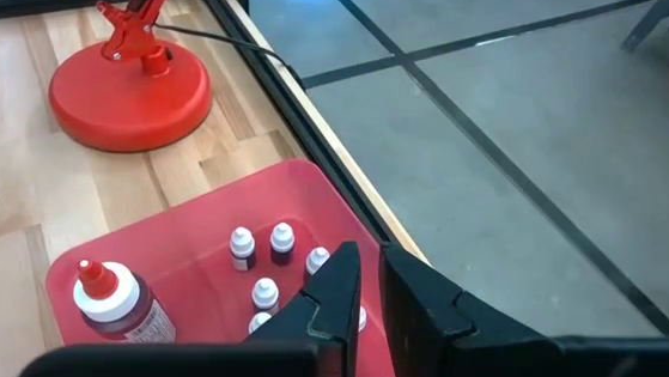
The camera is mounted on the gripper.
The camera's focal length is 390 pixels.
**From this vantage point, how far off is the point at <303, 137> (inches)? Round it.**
I'd say 15 inches.

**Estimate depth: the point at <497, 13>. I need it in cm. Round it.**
It's 246 centimetres away.

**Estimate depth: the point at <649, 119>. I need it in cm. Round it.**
Close to 201 centimetres.

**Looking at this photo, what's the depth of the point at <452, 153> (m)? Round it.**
About 1.66 metres.

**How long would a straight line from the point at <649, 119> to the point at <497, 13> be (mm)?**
Around 1067 millimetres, point to point.

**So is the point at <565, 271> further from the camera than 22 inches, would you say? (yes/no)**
yes

